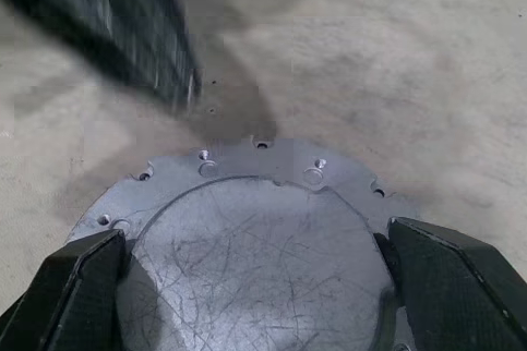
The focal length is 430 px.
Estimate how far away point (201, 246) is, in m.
0.102
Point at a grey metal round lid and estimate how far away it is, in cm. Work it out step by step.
Pixel: (249, 298)
Edge pixels: (131, 268), (374, 335)
Size in pixels = √((374 − 131)² + (335 − 268)²) = 252 px
True size ≈ 5.5 cm
Depth = focal length × true size ÷ size in pixels = 430 × 5.5 ÷ 252 = 9.4 cm
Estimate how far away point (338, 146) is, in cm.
15.7
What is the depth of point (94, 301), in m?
0.081
